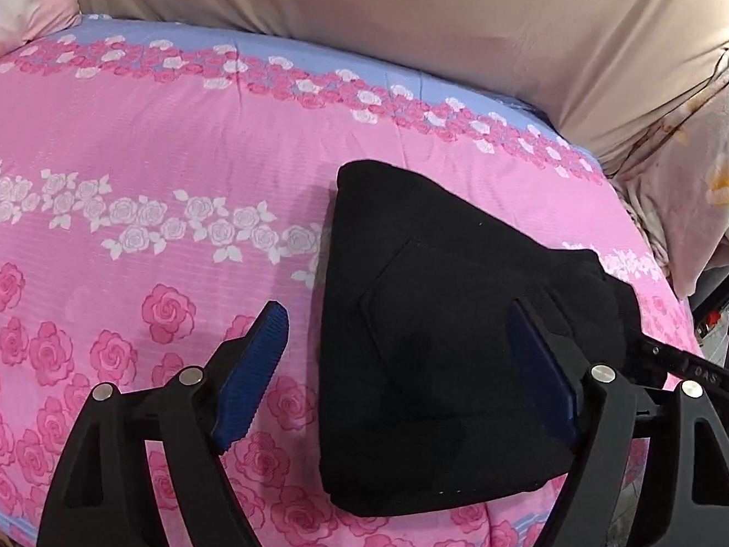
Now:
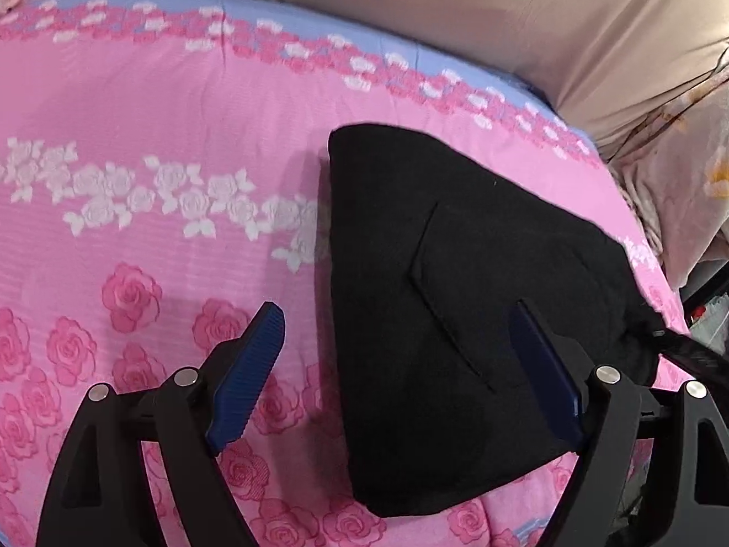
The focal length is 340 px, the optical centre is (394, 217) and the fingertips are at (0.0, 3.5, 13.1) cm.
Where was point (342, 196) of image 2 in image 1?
[342, 227]
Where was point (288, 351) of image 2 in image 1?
[307, 359]
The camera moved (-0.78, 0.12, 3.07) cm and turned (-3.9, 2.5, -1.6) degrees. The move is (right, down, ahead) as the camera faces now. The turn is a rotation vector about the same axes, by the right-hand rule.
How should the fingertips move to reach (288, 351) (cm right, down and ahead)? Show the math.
In image 1: (307, 359)
Lens distortion: too large to triangulate
Estimated depth ≈ 17.5 cm
Right of the camera ≈ -6.0 cm
Down from the camera ≈ 7.5 cm
Offset = (right, down, depth) − fingertips = (-6.0, 7.5, 17.5) − (0.0, 3.5, 13.1) = (-6.0, 4.0, 4.4) cm
Between the fingers? no
